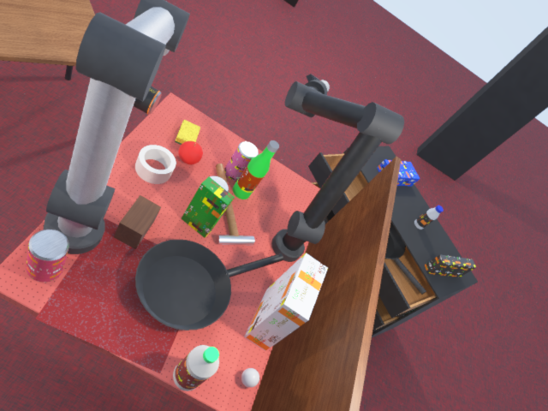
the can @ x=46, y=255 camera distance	88.6 cm
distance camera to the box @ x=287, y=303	96.1 cm
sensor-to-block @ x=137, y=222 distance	106.8 cm
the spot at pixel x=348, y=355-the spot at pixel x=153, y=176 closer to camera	the spot at pixel x=348, y=355
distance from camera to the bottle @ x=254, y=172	127.2 cm
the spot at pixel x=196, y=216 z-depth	118.2 cm
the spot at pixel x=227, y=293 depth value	111.3 cm
